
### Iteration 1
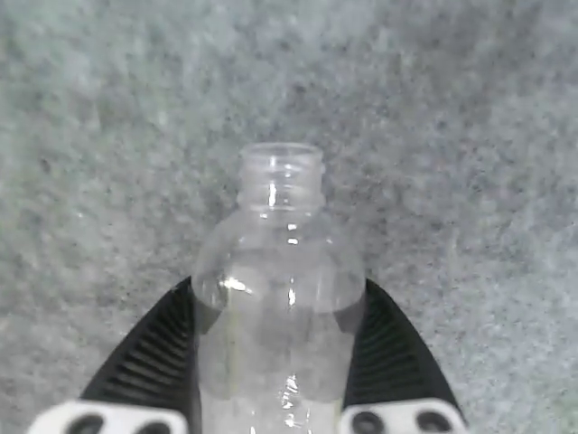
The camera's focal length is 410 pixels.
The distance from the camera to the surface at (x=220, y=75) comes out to 10.2 centimeters.
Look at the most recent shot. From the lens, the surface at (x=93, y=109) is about 10.3 centimeters away.

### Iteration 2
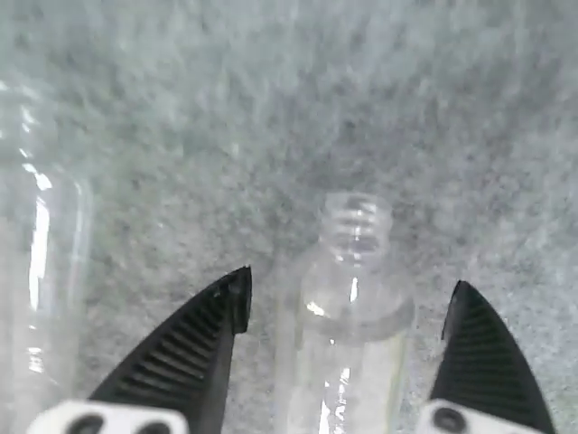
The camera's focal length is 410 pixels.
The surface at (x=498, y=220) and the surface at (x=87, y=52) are 13.7 centimeters apart.
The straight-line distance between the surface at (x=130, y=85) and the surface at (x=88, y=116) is 1.6 centimeters.
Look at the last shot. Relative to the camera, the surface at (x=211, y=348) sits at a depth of 9.7 centimeters.
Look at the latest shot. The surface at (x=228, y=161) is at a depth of 12.6 centimeters.
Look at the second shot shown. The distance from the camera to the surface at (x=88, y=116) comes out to 12.0 centimeters.
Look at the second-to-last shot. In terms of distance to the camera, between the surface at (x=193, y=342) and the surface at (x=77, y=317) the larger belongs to the surface at (x=77, y=317).
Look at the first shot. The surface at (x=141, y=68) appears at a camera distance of 10.1 centimeters.
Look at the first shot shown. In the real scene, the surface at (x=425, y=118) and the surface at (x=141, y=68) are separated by 7.4 centimeters, point to point.
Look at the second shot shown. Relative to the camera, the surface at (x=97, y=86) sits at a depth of 11.7 centimeters.
